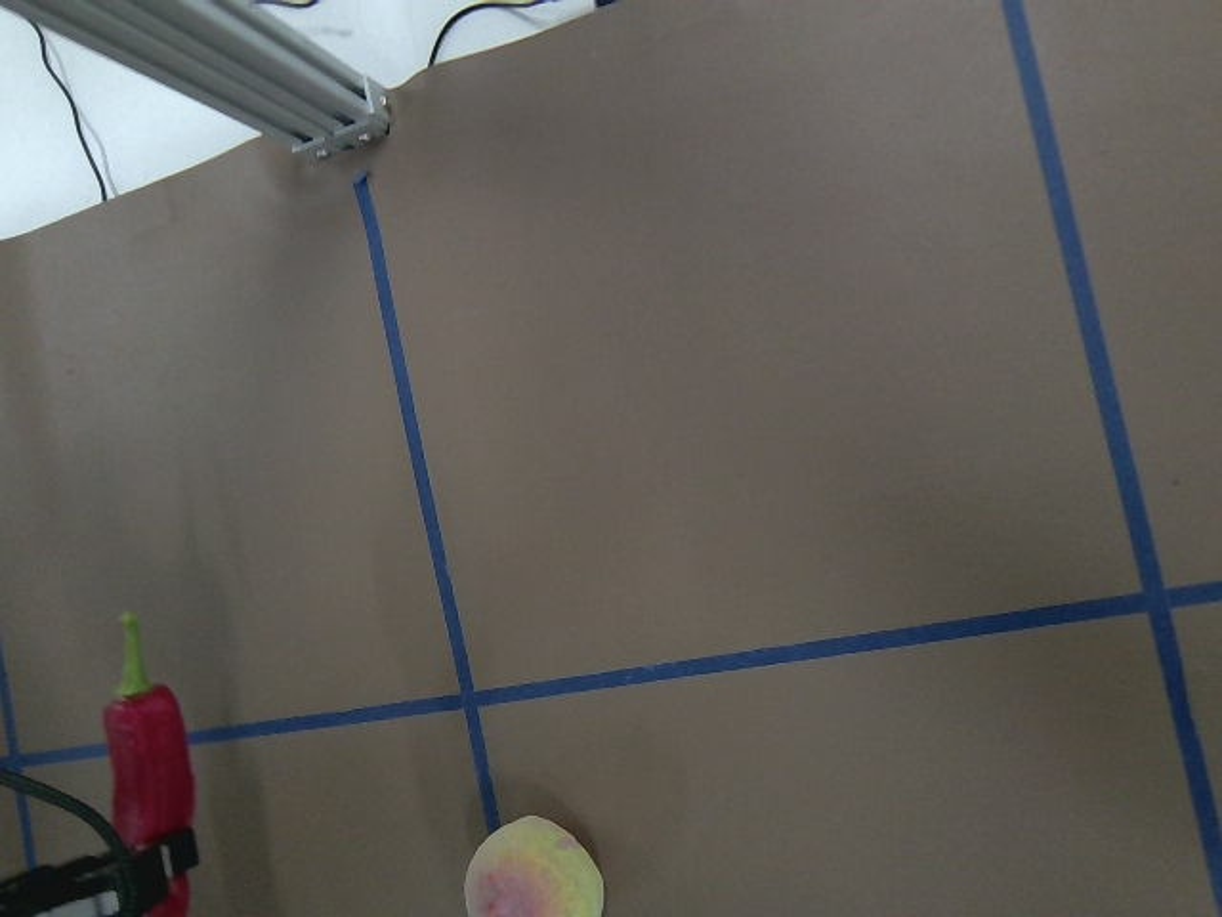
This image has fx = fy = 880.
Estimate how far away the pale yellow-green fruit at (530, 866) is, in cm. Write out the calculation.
Physical size ≈ 7.1 cm
Opposite edges: (470, 866), (594, 866)
Size in pixels = 594 - 470 = 124 px
Depth = focal length * physical size / size in pixels = 880 * 7.1 / 124 = 50.4 cm
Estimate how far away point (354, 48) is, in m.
0.703
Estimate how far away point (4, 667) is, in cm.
68.5
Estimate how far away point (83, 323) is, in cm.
66.0
